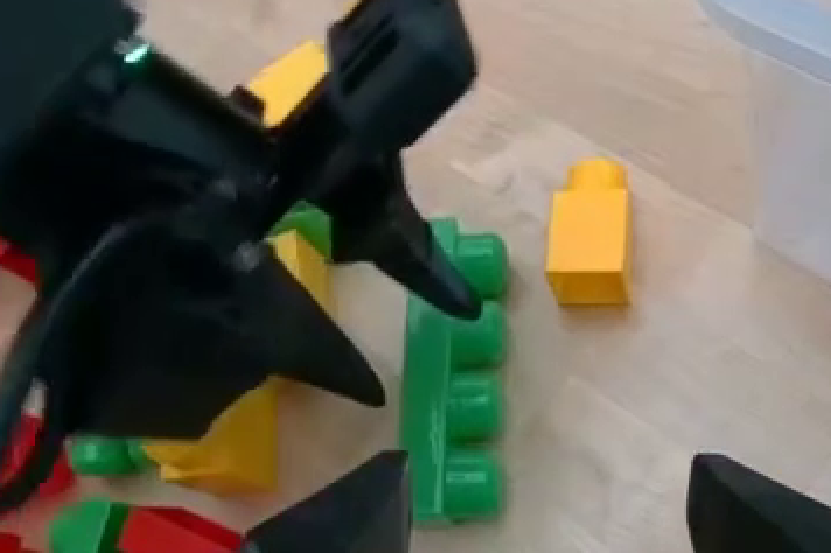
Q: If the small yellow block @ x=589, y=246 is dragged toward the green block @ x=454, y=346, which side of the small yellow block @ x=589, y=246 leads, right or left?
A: left
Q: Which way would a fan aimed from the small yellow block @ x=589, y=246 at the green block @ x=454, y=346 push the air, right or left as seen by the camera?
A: left
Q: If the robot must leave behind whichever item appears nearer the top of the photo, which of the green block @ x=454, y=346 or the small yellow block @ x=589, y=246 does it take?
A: the green block
